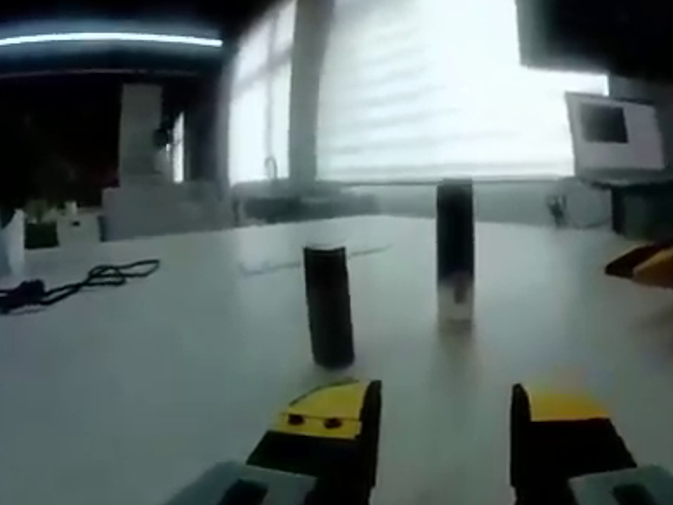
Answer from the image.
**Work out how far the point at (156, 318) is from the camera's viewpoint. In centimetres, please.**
35.7

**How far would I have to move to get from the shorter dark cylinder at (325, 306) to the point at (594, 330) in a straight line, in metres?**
0.214

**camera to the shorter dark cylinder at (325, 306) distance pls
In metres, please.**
0.239

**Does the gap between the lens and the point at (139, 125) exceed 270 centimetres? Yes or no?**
Yes.

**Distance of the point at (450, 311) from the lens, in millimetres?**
297

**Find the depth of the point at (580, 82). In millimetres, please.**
1006

